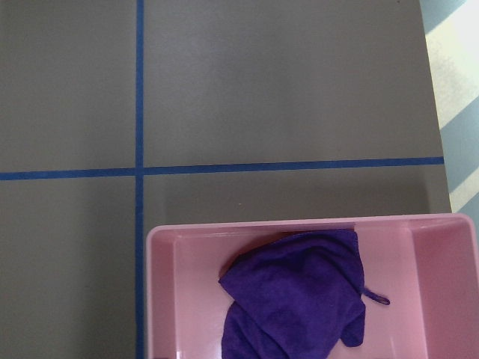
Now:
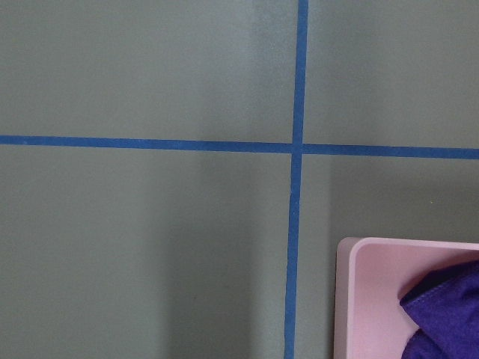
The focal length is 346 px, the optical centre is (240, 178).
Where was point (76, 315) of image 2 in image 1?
[14, 327]
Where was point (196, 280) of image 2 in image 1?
[111, 281]
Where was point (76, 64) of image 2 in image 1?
[1, 125]
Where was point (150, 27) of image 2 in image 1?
[60, 92]
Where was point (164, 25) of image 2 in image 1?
[71, 90]
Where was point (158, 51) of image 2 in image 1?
[67, 110]
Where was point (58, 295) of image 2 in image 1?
out of view
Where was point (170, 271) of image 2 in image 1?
[90, 278]
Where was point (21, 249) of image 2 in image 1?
out of view
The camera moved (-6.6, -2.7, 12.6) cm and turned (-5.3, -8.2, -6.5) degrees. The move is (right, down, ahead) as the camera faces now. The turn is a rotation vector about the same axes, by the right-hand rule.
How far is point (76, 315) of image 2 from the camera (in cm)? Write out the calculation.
Same point in image 1: (14, 327)
Lens distortion: small
With the camera's turn undone = (14, 327) rotated by (5.3, 8.2, 6.5) degrees = (73, 260)
Disparity in y = 260 - 315 = -55 px
Pixels from centre = 260 - 178 = 82 px
Depth = (focal length * move down - pixels from centre * move ahead) / disparity = (346 * (-2.7) - 82 * 12.6) / (-55) = (-934.2 - 1033.2) / (-55) = -1967.4 / (-55) = 35.8 cm
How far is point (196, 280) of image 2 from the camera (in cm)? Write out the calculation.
Same point in image 1: (111, 281)
Lens distortion: small
With the camera's turn undone = (111, 281) rotated by (5.3, 8.2, 6.5) degrees = (159, 232)
Disparity in y = 232 - 280 = -48 px
Pixels from centre = 232 - 178 = 54 px
Depth = (focal length * move down - pixels from centre * move ahead) / disparity = (346 * (-2.7) - 54 * 12.6) / (-48) = (-934.2 - 680.4) / (-48) = -1614.6 / (-48) = 33.6 cm
